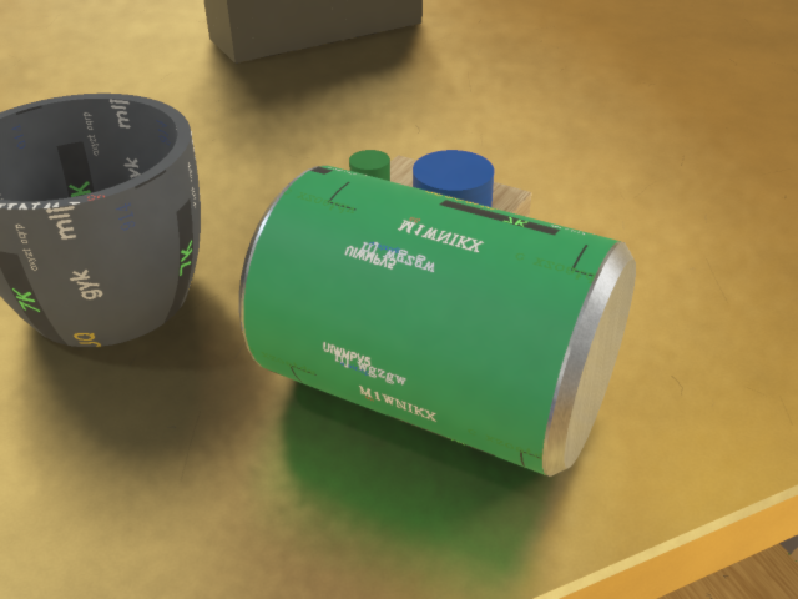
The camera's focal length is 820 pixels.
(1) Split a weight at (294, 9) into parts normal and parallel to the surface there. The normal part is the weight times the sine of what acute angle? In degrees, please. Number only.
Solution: 0
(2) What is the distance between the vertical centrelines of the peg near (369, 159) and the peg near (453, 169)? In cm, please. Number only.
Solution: 3.8
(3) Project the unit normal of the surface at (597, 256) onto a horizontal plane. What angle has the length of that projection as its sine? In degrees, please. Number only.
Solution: 2
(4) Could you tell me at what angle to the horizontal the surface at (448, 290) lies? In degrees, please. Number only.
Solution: 38
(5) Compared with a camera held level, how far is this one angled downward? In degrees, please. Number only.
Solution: 38
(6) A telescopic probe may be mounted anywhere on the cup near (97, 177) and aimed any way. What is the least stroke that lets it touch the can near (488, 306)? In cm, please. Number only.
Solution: 4.4
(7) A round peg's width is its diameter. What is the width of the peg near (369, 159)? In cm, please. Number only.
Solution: 1.6
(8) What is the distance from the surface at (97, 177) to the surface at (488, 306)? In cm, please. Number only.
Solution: 19.9
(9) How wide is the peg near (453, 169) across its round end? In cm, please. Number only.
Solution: 3.5
